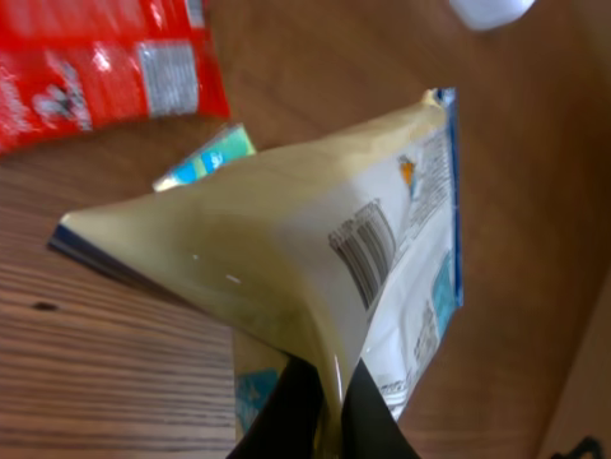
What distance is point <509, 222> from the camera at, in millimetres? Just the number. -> 567
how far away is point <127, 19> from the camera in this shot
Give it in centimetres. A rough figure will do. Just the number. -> 23
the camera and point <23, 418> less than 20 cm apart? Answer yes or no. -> no
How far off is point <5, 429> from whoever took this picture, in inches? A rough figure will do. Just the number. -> 11
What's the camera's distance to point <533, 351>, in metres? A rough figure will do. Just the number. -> 0.72
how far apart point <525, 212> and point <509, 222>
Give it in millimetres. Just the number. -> 42
